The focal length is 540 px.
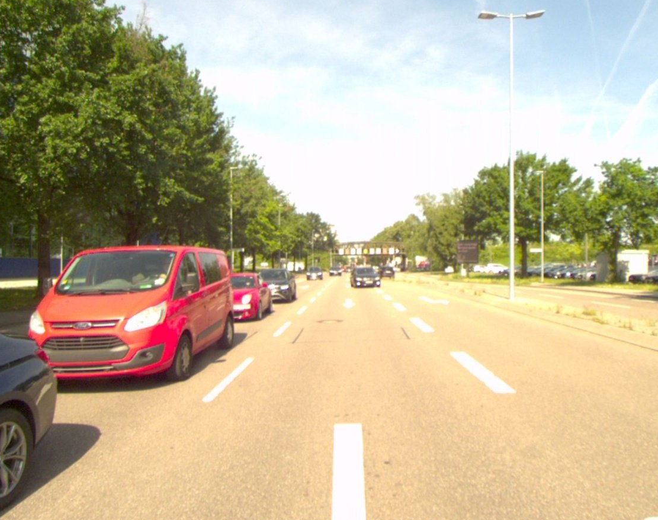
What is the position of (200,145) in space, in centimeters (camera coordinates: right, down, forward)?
(-769, -686, 3304)

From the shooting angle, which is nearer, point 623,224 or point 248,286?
point 248,286

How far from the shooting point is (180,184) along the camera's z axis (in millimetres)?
32131

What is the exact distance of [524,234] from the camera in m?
57.6

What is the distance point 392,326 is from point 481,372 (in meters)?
6.33

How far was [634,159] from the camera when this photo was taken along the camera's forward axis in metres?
36.1

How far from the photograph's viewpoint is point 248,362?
31.2ft

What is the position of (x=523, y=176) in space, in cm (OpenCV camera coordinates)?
(2154, -912, 5867)

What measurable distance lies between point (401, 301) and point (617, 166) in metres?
22.8

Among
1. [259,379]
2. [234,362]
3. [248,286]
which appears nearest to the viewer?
[259,379]

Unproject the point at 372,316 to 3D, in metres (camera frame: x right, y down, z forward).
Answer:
(1.44, 1.82, 17.29)

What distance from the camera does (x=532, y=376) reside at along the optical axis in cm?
757

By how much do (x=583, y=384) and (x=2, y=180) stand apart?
87.1 feet

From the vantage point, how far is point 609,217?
3858 centimetres

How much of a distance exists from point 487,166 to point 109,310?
5852cm

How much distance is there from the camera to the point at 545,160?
57865mm

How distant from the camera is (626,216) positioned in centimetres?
3730

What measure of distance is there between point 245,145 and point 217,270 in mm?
47453

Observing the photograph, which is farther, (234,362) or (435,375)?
(234,362)

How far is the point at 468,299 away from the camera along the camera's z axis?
22.5 meters

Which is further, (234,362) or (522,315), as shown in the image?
(522,315)

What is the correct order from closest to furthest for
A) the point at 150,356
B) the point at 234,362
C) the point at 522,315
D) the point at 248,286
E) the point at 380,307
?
the point at 150,356 < the point at 234,362 < the point at 522,315 < the point at 248,286 < the point at 380,307

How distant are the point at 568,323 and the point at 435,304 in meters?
8.52
